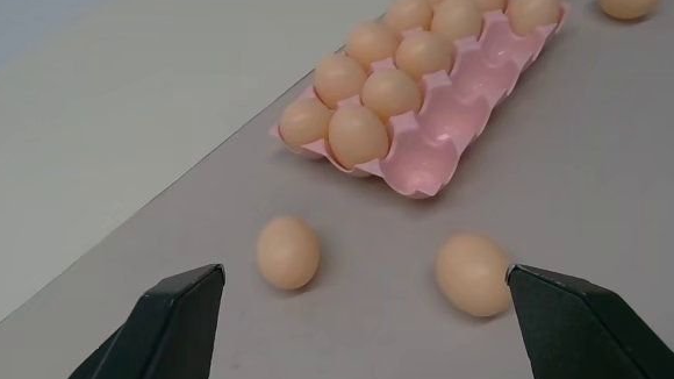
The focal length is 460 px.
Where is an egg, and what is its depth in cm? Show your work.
Pixel: (359, 140)
Opposite edges: (347, 106), (365, 160)
Apparent span = √((365 - 347)² + (160 - 106)²) = 57 px
True span ≈ 3.9 cm
Distance = focal length × true span / apparent span = 460 × 3.9 / 57 = 31.5 cm
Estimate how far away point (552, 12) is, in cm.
34.8
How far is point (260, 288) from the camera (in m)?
0.30
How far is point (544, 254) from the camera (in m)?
0.27
